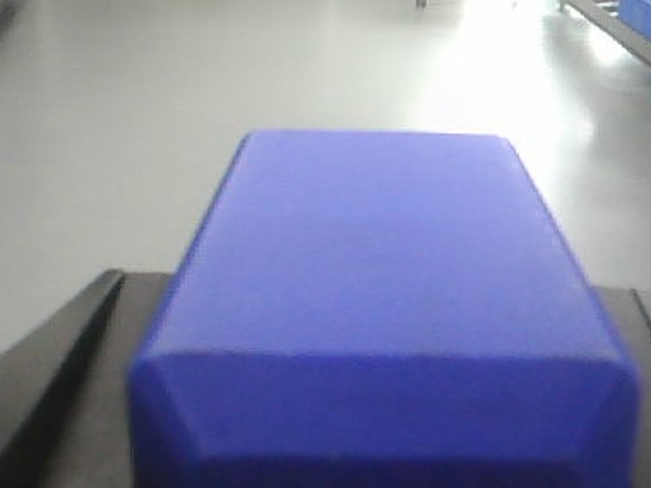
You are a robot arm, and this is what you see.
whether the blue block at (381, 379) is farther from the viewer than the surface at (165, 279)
No.
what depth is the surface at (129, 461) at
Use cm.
~8.1 cm.
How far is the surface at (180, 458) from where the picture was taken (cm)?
~6.9 cm.
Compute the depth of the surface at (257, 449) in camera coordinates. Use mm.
~68 mm.
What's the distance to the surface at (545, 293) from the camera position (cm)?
~8.2 cm.
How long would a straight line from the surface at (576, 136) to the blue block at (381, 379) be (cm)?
~271.8 cm.
